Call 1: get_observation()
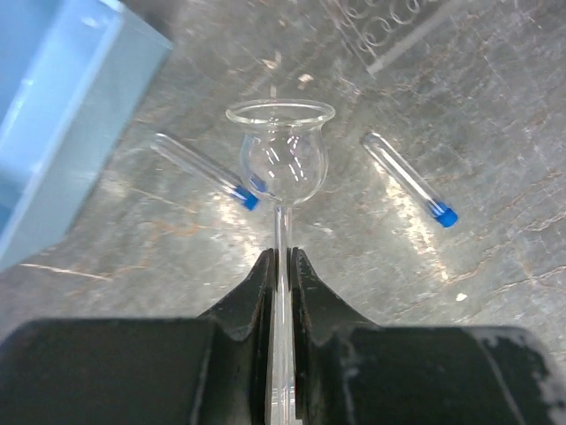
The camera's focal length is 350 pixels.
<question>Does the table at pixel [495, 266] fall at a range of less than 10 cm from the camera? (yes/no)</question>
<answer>No.</answer>
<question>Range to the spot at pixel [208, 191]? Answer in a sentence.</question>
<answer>The distance from the camera to the spot at pixel [208, 191] is 25.2 cm.</answer>
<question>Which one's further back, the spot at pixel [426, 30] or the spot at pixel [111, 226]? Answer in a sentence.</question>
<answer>When the spot at pixel [426, 30] and the spot at pixel [111, 226] are compared by camera distance, the farther is the spot at pixel [111, 226].</answer>
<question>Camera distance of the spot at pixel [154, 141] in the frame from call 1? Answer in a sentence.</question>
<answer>The spot at pixel [154, 141] in the frame from call 1 sits 24.3 cm from the camera.</answer>
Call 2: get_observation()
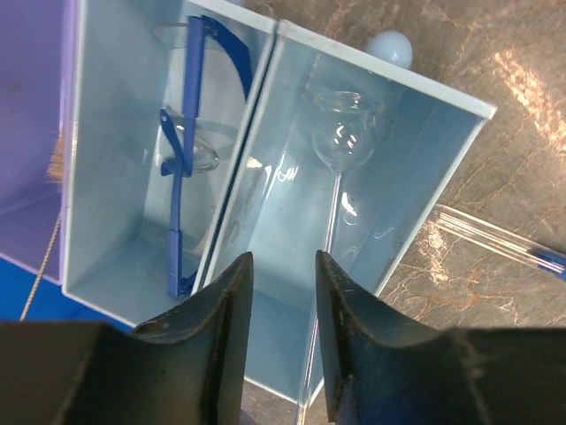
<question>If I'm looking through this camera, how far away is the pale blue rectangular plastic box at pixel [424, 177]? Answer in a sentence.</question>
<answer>Looking through the camera, the pale blue rectangular plastic box at pixel [424, 177] is about 14.2 cm away.</answer>
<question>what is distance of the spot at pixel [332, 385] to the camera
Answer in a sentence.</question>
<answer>The spot at pixel [332, 385] has a depth from the camera of 9.6 cm.</answer>
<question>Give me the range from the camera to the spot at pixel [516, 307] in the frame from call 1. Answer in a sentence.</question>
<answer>The distance between the camera and the spot at pixel [516, 307] in the frame from call 1 comes out to 27.3 cm.</answer>
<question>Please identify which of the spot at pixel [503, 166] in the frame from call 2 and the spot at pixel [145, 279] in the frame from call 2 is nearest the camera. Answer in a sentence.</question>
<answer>Of the spot at pixel [503, 166] in the frame from call 2 and the spot at pixel [145, 279] in the frame from call 2, the camera is closer to the spot at pixel [503, 166] in the frame from call 2.</answer>
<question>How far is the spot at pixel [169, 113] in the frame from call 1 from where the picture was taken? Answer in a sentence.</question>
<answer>The depth of the spot at pixel [169, 113] in the frame from call 1 is 23.9 cm.</answer>
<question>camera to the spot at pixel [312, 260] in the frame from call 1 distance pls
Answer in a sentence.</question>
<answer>The distance from the camera to the spot at pixel [312, 260] in the frame from call 1 is 26.4 cm.</answer>
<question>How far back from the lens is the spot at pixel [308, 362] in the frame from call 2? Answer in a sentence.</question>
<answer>The depth of the spot at pixel [308, 362] in the frame from call 2 is 20.2 cm.</answer>
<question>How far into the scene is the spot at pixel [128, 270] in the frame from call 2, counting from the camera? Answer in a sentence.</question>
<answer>The distance between the camera and the spot at pixel [128, 270] in the frame from call 2 comes out to 21.9 cm.</answer>
